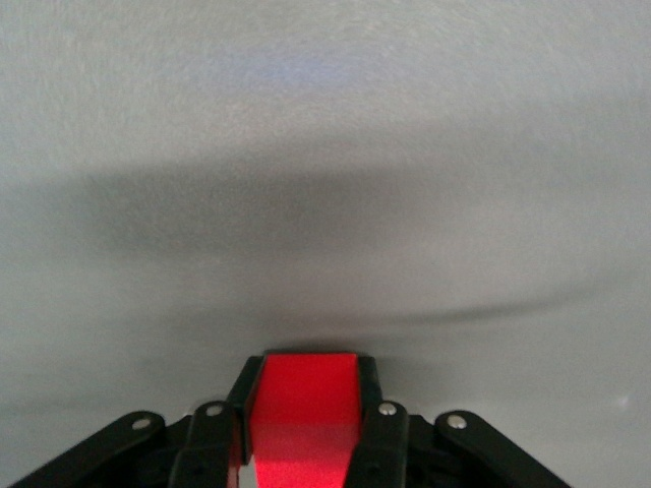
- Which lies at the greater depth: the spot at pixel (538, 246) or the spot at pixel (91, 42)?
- The spot at pixel (538, 246).
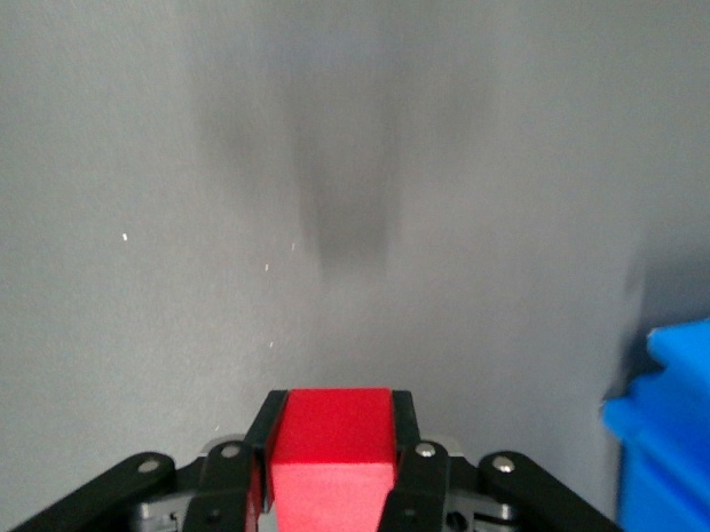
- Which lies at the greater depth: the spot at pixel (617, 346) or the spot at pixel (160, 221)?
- The spot at pixel (617, 346).
